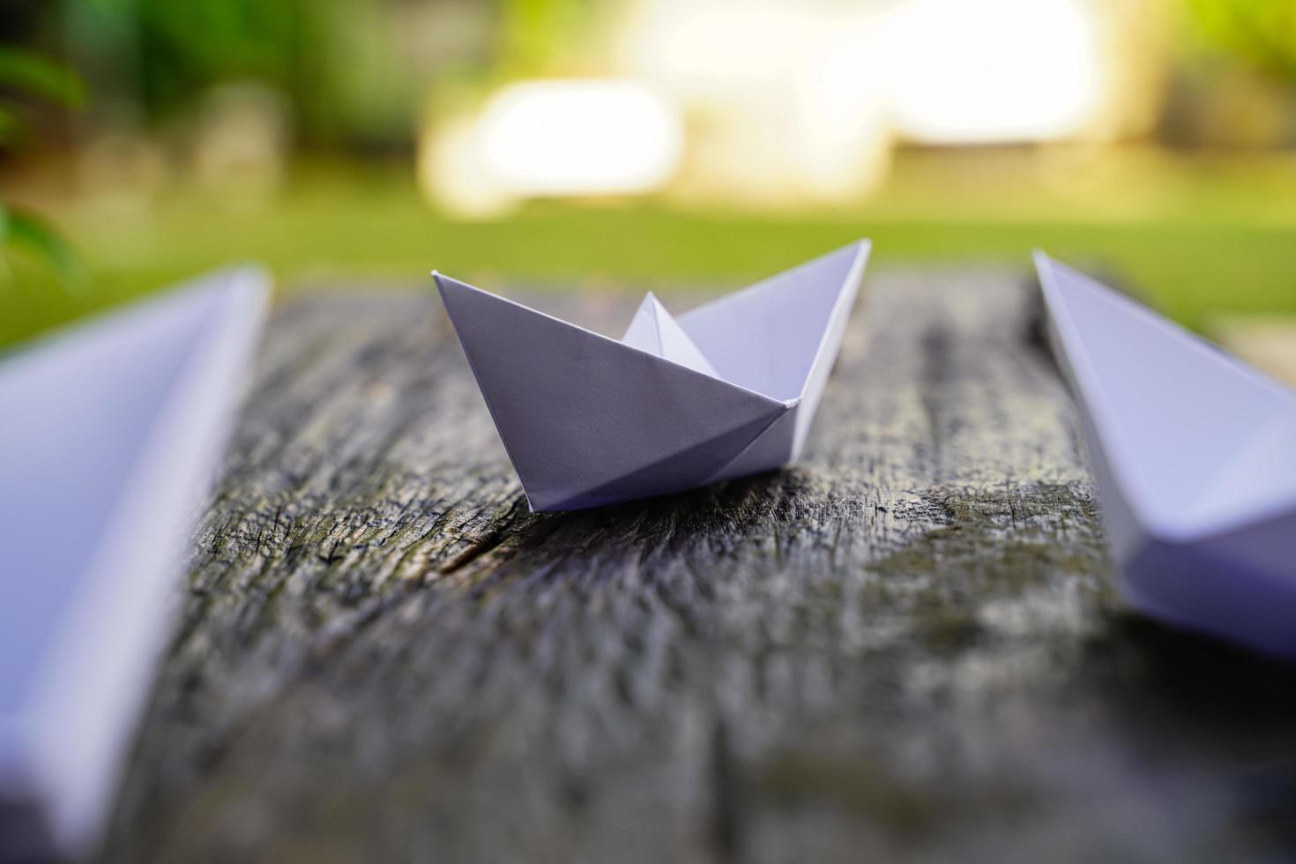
Operator: Please report the distance between the lens and the origami paper boat seen at (659, 385). [cm]
Robot: ~37.8 centimetres
Operator: Please work out how wide the origami paper boat seen at (659, 385) is. [cm]
Robot: ~4.4 centimetres
